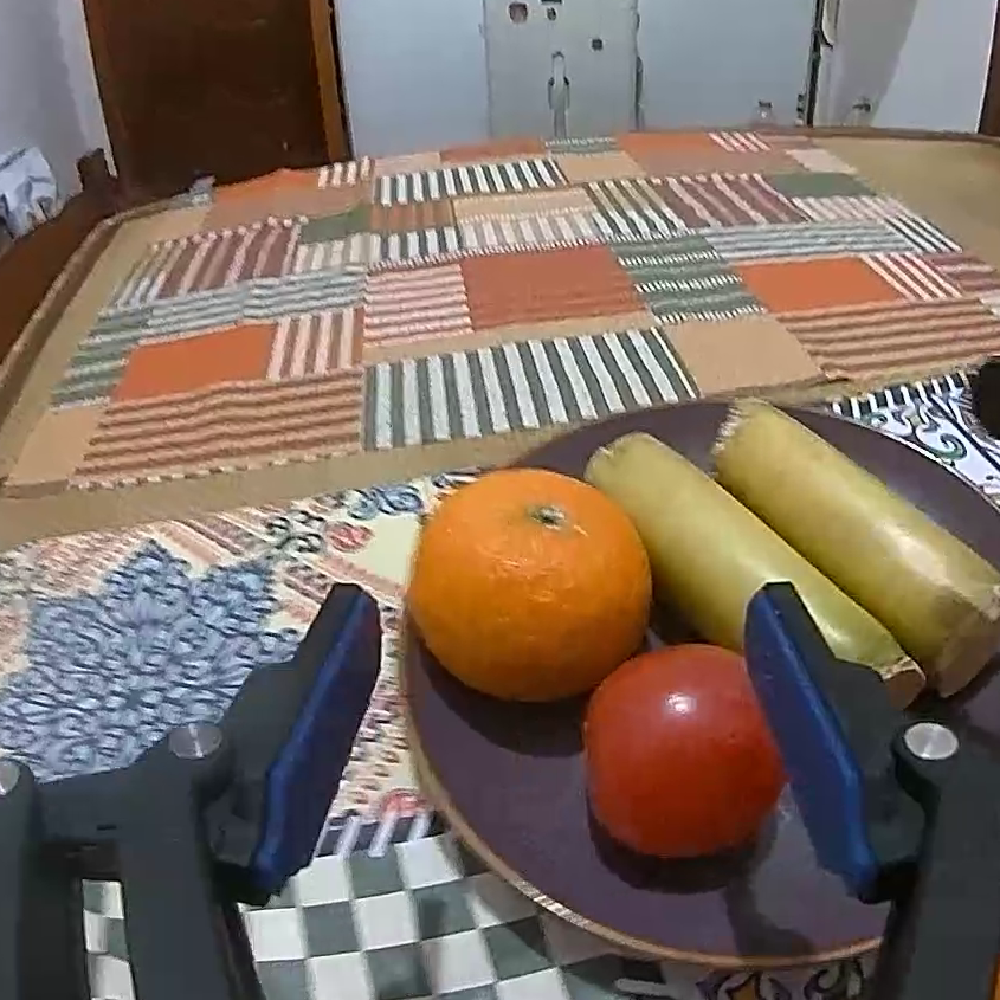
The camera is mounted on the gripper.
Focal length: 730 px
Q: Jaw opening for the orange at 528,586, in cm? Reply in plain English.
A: I'd say 6.0 centimeters.
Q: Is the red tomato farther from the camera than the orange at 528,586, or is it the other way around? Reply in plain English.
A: The orange is the farther one.
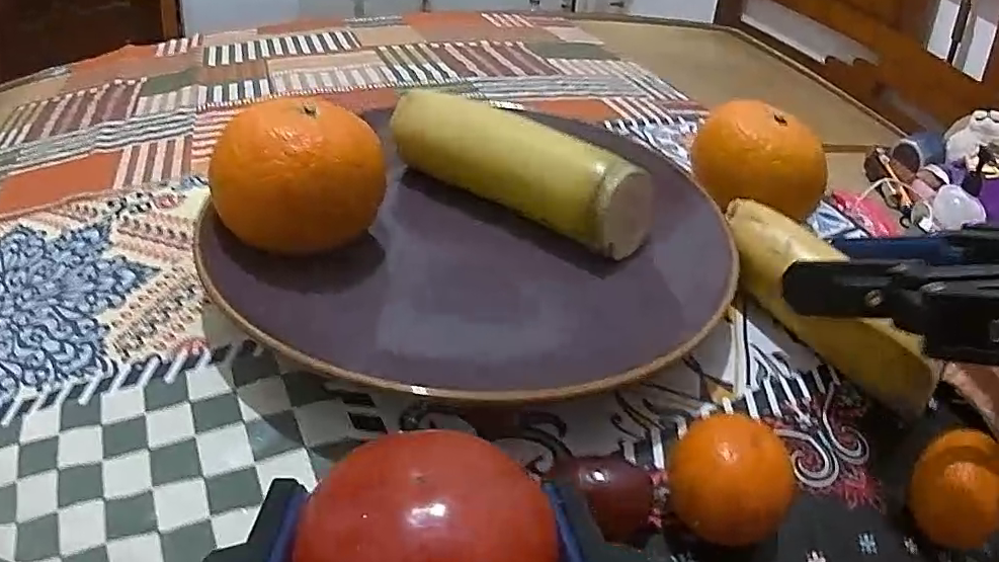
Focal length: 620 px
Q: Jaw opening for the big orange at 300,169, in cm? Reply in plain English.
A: I'd say 6.0 centimeters.
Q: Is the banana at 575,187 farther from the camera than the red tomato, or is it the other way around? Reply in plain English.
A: The banana is the farther one.
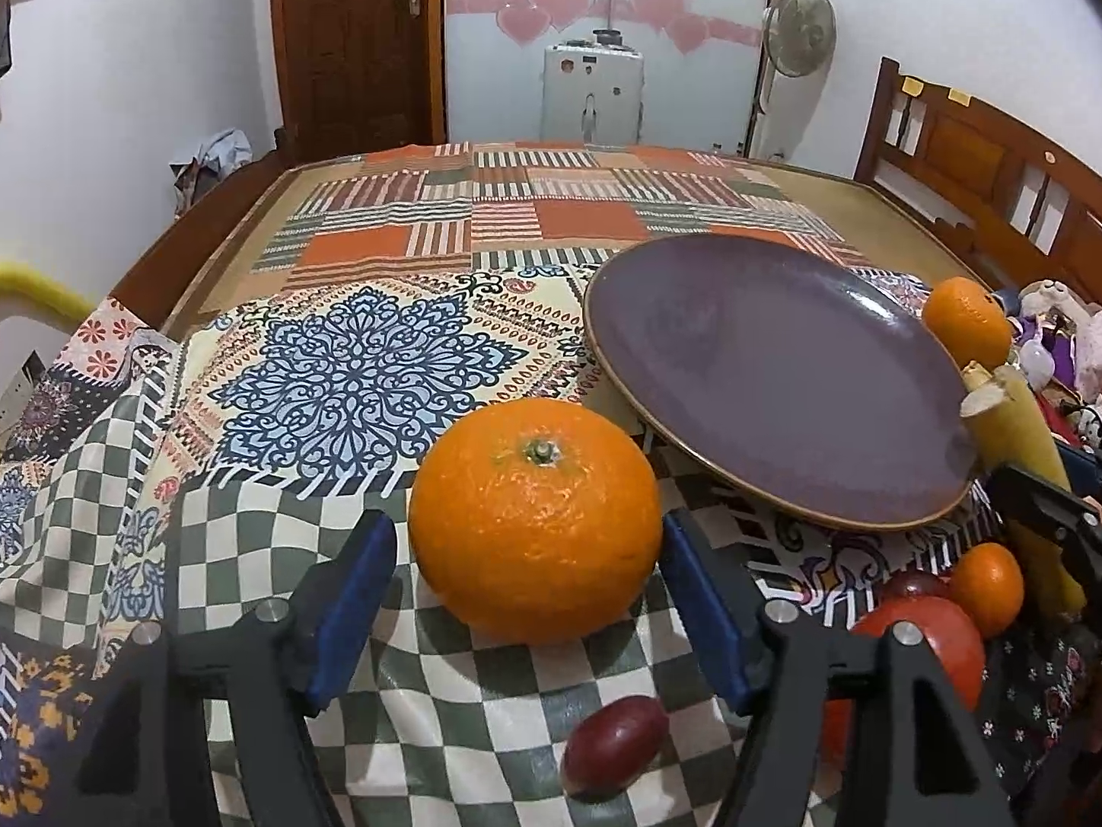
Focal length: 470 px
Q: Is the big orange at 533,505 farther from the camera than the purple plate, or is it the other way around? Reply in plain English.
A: The purple plate is the farther one.
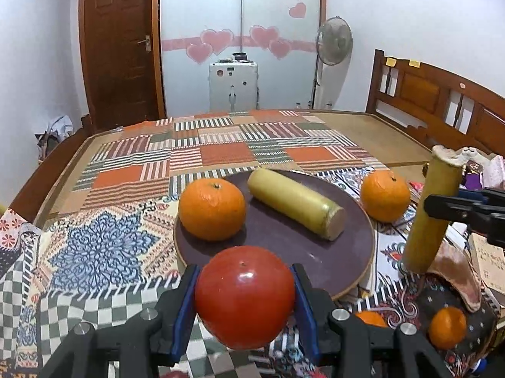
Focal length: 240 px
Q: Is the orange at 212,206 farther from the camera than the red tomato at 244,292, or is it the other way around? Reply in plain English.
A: The orange is the farther one.
